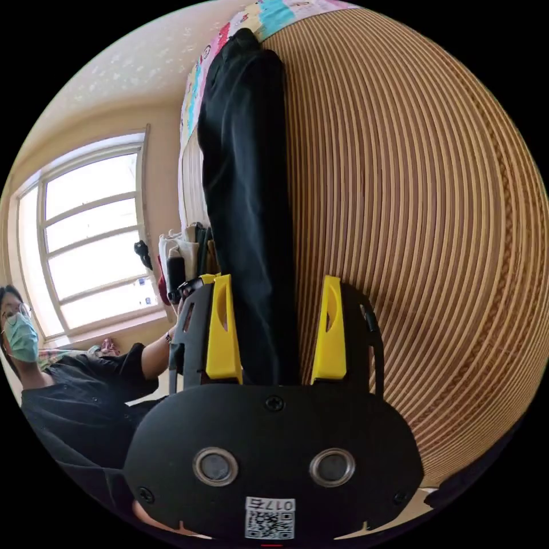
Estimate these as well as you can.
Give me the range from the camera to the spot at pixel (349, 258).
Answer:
about 150 millimetres
